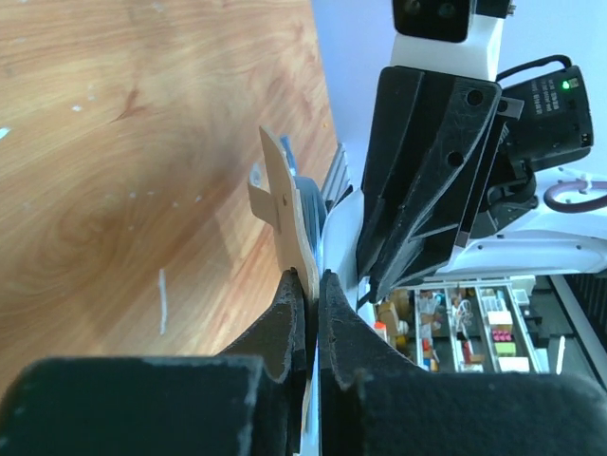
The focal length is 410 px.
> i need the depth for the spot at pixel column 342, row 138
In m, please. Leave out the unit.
0.769
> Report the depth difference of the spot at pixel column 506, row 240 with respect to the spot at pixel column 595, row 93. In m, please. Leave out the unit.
-0.196
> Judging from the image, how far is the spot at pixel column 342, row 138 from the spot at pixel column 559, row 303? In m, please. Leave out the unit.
4.861
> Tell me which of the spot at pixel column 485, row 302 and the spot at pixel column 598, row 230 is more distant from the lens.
spot at pixel column 485, row 302
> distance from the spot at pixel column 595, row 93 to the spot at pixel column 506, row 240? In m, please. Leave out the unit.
0.390
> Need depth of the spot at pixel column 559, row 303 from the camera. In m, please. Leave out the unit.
4.562
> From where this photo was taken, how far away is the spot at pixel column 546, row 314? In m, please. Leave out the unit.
4.495
